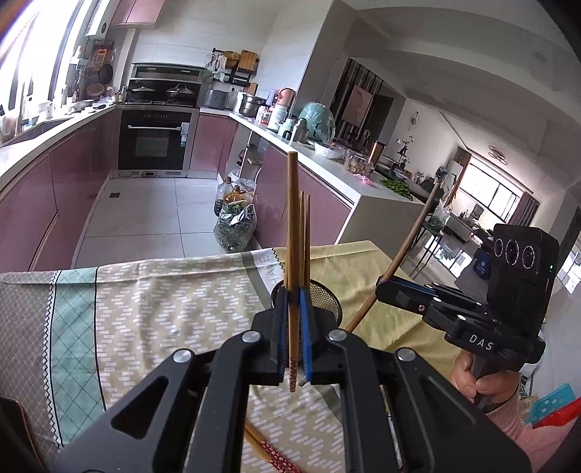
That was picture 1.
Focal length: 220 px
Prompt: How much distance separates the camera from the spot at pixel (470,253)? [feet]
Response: 11.6 feet

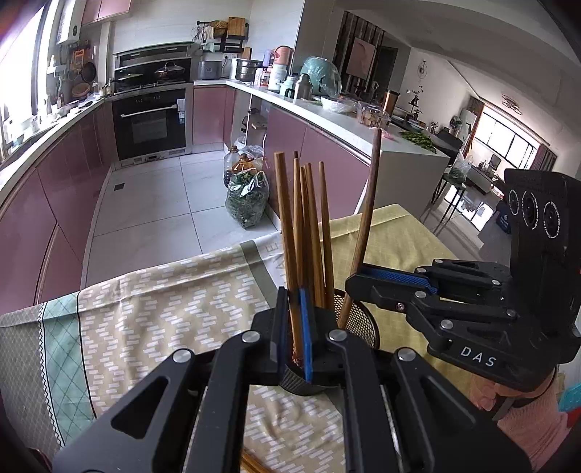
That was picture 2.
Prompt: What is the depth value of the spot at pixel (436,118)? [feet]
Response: 14.0 feet

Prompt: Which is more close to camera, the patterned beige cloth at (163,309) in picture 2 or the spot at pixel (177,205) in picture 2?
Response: the patterned beige cloth at (163,309) in picture 2

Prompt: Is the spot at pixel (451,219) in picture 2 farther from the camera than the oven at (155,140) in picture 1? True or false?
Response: true

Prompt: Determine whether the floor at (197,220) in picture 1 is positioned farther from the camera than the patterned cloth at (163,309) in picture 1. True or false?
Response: true

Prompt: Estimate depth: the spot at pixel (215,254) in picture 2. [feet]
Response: 1.0 feet

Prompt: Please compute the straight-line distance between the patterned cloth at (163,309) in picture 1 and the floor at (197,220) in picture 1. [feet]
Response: 5.1 feet

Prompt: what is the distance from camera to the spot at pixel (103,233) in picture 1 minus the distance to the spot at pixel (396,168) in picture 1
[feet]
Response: -4.1 feet

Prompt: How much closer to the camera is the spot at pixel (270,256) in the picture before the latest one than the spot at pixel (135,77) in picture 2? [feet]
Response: 2.9 feet

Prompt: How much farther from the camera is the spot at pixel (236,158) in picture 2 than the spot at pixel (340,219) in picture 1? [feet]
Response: 2.4 feet

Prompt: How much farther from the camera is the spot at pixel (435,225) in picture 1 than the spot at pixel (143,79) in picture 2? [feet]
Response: 2.3 feet

